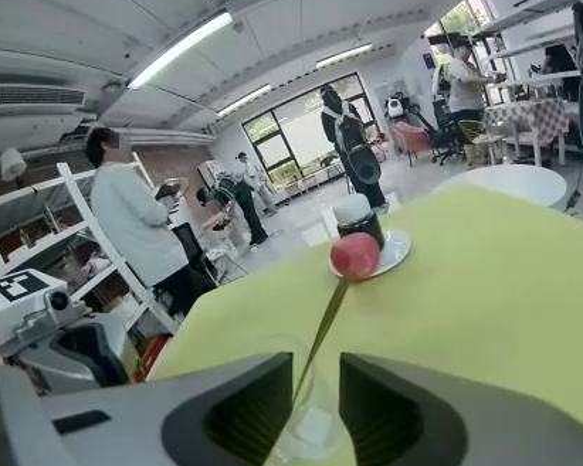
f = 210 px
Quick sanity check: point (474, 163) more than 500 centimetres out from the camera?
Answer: No.
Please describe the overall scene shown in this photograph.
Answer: The photograph shows a bright indoor workspace seen from just above a yellow-green tabletop, with dark gripper fingers in the foreground. Several people are standing or bending over around the room, which has white shelving, large windows and long ceiling lights.
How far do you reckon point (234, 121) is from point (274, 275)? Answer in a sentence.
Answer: Measured in 3D, the distance from point (234, 121) to point (274, 275) is 473 centimetres.
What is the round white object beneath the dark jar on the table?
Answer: It is a white plate or saucer.
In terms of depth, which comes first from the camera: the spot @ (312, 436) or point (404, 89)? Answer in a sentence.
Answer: Comparing how far the spot @ (312, 436) and point (404, 89) are from the camera, the nearer is the spot @ (312, 436).
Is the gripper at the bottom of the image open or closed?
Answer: Partly open.
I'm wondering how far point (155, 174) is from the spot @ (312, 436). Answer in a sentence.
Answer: The real-world distance between the spot @ (312, 436) and point (155, 174) is approximately 385 centimetres.
